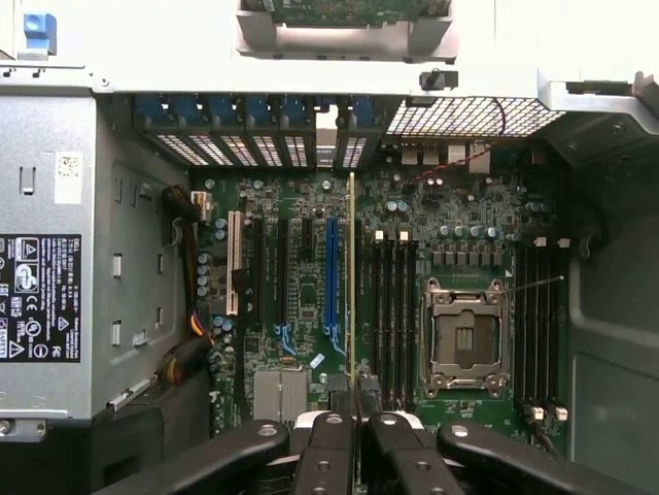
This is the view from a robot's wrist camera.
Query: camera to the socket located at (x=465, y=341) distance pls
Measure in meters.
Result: It's 0.347 meters away.
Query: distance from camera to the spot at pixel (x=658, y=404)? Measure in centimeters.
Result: It's roughly 25.9 centimeters from the lens.
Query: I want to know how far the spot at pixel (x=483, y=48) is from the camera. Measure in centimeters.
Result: Approximately 37.3 centimeters.
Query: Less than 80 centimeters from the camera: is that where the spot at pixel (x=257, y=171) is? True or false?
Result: True
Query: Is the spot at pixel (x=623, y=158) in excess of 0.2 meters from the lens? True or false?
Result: True
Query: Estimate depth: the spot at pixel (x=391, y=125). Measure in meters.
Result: Close to 0.294 meters.
